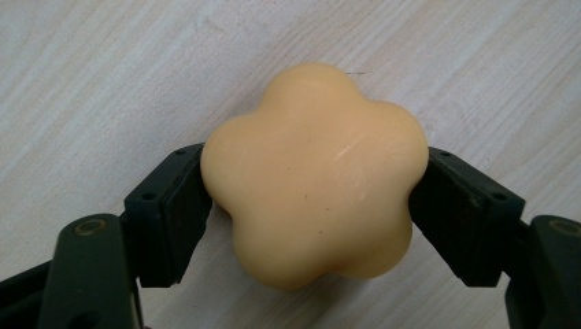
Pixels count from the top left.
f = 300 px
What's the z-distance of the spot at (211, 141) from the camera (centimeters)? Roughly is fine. It's about 7 cm away.
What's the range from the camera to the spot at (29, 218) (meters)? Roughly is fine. I'd estimate 0.11 m.
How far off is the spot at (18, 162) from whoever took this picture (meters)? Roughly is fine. It's about 0.11 m away.
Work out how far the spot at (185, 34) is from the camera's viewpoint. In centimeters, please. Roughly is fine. Roughly 11 cm from the viewpoint.
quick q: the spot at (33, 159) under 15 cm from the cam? Yes
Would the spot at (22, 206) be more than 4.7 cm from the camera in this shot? Yes
